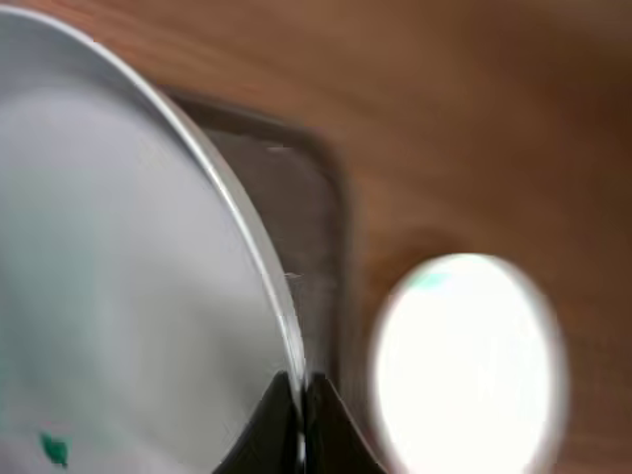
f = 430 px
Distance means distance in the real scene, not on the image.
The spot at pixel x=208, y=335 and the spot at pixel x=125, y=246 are 3.4 cm apart.
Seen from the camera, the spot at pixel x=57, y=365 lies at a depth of 13.1 cm.
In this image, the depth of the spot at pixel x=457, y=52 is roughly 46.0 cm.
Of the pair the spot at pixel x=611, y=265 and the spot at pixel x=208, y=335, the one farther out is the spot at pixel x=611, y=265.
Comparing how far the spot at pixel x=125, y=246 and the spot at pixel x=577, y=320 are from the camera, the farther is the spot at pixel x=577, y=320.
